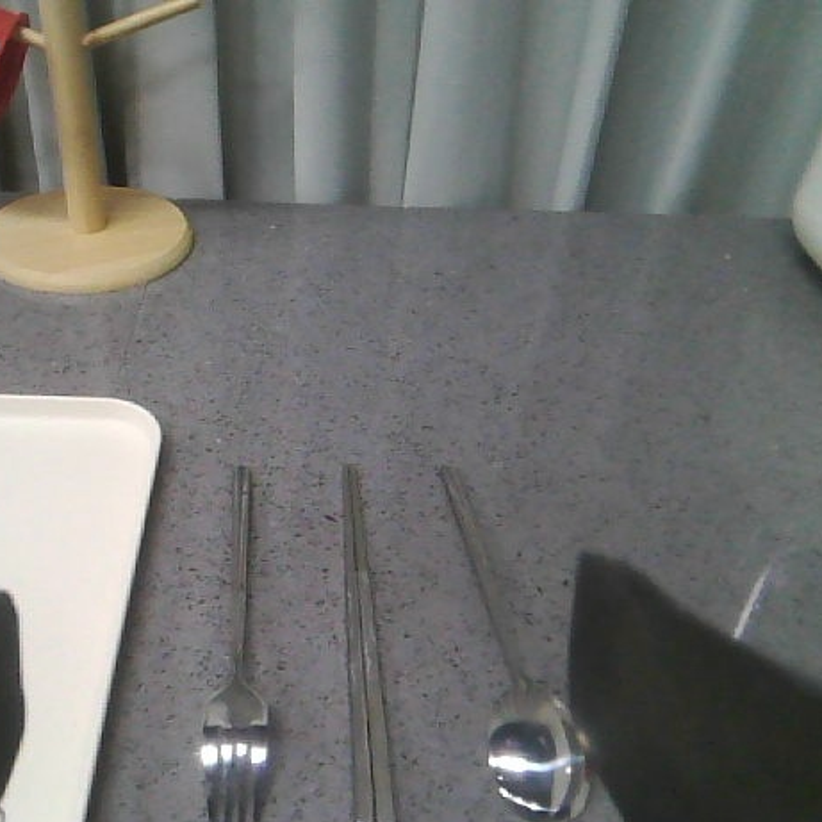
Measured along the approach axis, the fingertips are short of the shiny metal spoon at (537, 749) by 0.165 m.
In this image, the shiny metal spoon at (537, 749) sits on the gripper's right.
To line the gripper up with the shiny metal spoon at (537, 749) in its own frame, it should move 0.089 m to the right and 0.163 m down.
